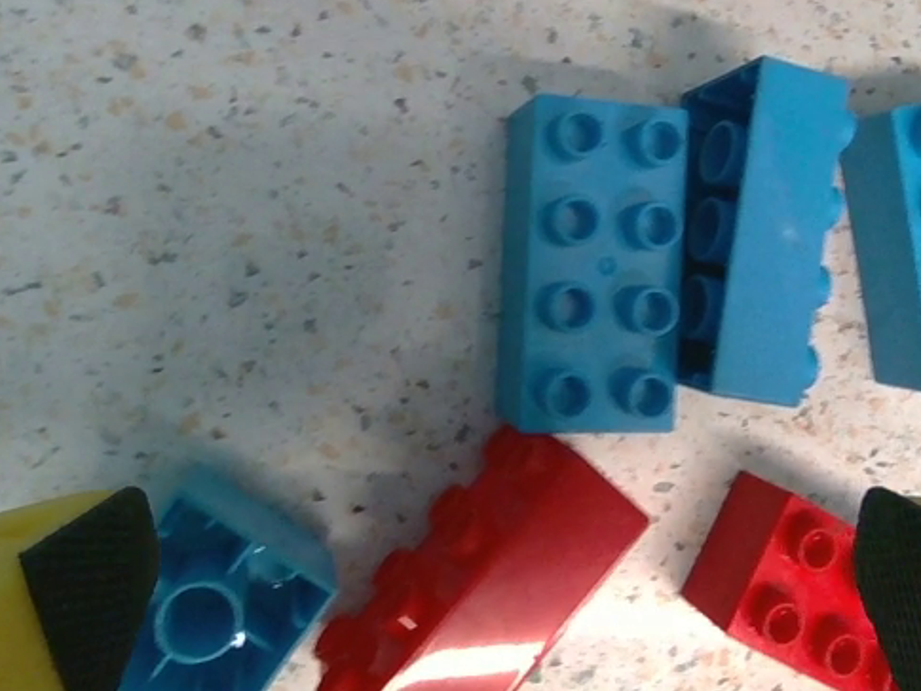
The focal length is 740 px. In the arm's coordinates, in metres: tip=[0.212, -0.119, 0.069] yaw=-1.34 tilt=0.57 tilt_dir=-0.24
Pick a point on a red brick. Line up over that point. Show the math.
Red brick: at (487, 585)
Going straight down, the gripper lands at: (426, 437)
Error right in the picture ≈ 0.005 m
Error up in the picture ≈ -0.019 m
Picture right, in the arm's axes = (cos(yaw), sin(yaw)) = (cos(-1.34), sin(-1.34)) = (0.229, -0.973)
Picture up, in the arm's axes = (-sin(yaw), cos(yaw)) = (0.973, 0.229)
Move = error right · picture right + error up · picture up = 0.005 · (0.229, -0.973) + (-0.019) · (0.973, 0.229) = (-0.017, -0.009) m
Goal = tip + move = (0.212, -0.119) + (-0.017, -0.009) = (0.195, -0.128) m
Distance to move = √((-0.017)² + (-0.009)²) = 0.019 m
Lined up before the move (within 0.02 m)? 0.019 < 0.02, so yes
